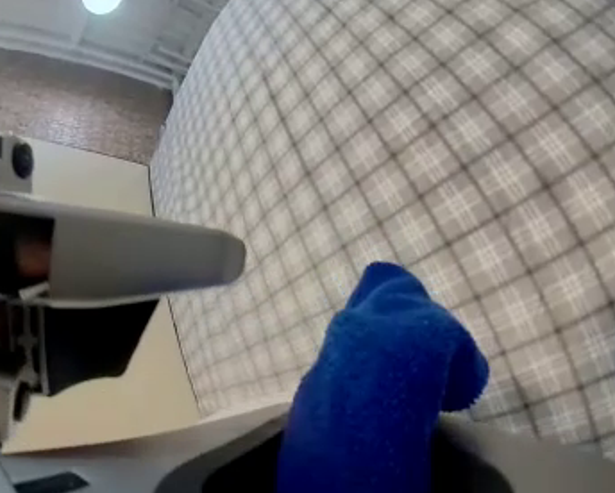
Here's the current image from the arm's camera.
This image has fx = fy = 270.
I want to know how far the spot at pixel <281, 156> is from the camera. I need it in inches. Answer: 21.2
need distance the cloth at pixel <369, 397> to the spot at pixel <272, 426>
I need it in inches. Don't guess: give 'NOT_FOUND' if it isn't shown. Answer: 1.4
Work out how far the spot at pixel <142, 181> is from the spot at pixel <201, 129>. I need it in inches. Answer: 26.5
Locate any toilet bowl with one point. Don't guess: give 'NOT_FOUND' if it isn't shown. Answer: NOT_FOUND
